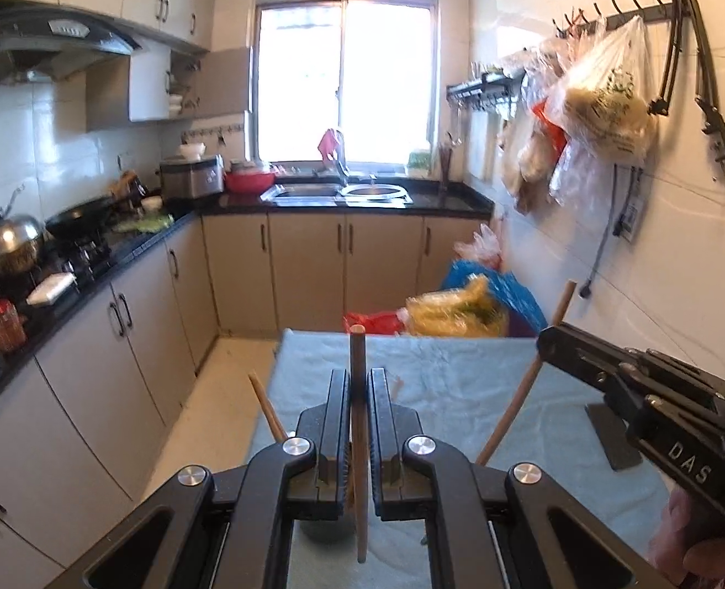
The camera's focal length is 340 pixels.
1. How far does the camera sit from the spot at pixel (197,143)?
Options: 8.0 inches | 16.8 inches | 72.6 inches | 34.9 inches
72.6 inches
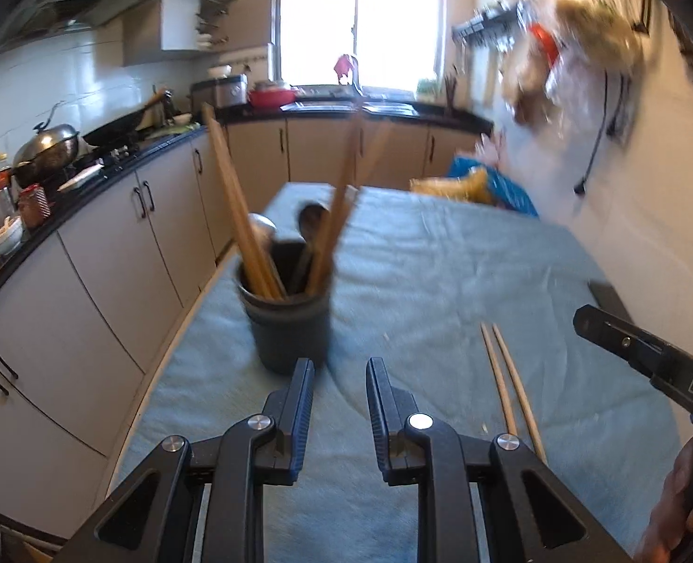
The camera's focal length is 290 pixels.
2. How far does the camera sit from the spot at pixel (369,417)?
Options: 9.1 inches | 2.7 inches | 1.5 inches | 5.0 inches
9.1 inches
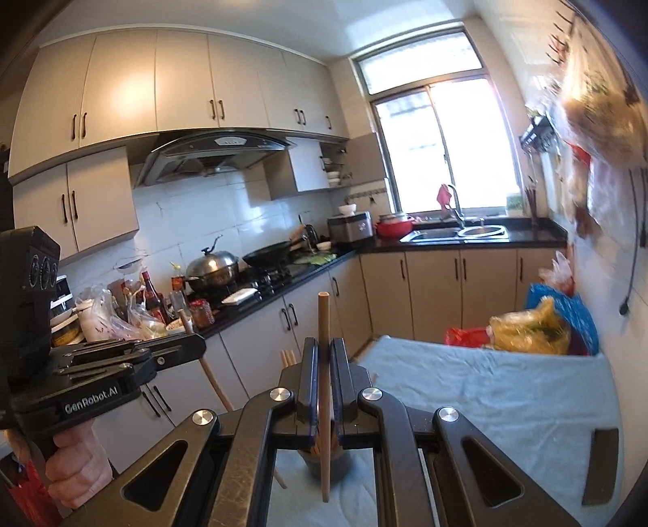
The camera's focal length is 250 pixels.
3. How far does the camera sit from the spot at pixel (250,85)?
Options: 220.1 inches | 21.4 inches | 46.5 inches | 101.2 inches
46.5 inches
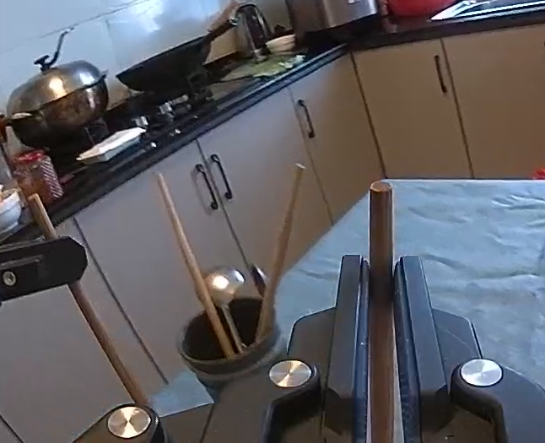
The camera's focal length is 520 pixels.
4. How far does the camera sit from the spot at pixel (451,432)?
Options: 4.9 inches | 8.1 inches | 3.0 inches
3.0 inches
